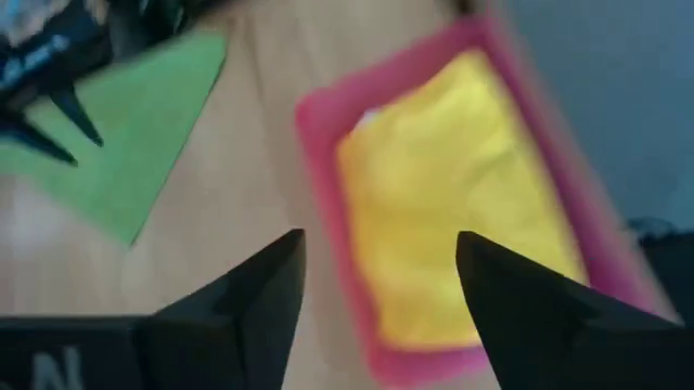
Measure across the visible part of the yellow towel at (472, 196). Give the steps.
Real size ≈ 16.1 cm
Endpoints: (355, 252), (541, 164)
Size in pixels = √((541 − 355)² + (252 − 164)²) = 206 px
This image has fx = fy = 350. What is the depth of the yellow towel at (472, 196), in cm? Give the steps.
Distance from the camera = focal length × real size / size in pixels = 350 × 16.1 / 206 = 27.4 cm
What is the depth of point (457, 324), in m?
0.249
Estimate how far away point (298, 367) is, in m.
0.344
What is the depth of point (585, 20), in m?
0.327
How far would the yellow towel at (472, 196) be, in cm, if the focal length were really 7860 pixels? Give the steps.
Distance from the camera = focal length × real size / size in pixels = 7860 × 16.1 / 206 = 614.3 cm
